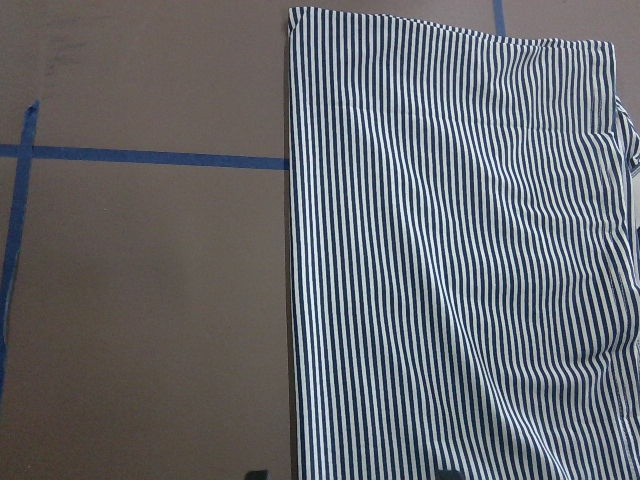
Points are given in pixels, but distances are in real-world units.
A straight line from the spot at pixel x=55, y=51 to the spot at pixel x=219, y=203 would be 7.1 in long.
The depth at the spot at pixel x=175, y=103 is 14.8 in.
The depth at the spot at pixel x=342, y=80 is 15.8 in.
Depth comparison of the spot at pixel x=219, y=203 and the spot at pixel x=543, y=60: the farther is the spot at pixel x=543, y=60.
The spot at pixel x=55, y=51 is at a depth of 14.6 in.
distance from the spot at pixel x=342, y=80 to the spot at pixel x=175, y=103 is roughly 5.6 in
